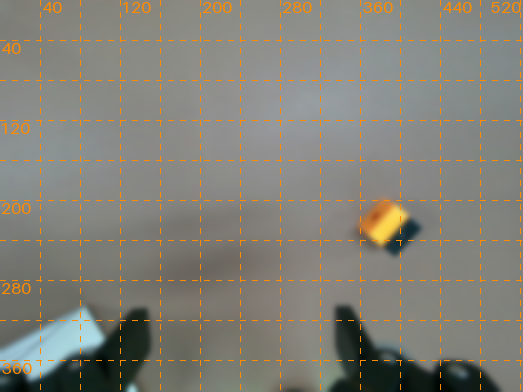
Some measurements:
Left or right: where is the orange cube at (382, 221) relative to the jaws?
right
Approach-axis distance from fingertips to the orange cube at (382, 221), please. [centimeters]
38.5 cm
